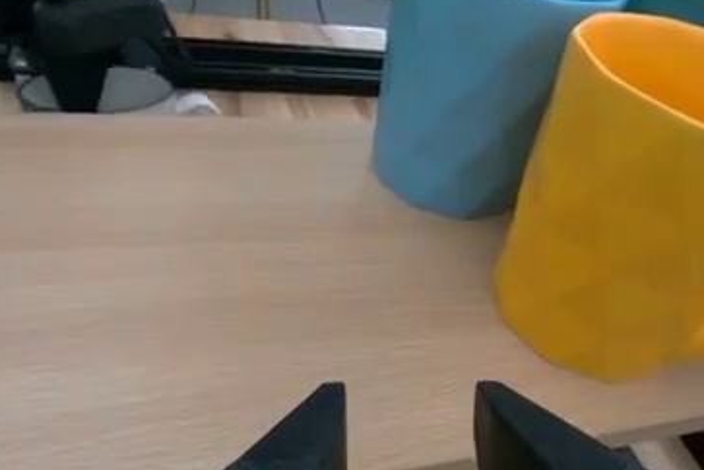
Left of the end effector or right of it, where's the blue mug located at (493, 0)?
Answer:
right
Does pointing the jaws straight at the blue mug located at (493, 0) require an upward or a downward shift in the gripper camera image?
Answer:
up
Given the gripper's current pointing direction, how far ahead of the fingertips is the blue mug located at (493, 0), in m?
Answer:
0.137 metres
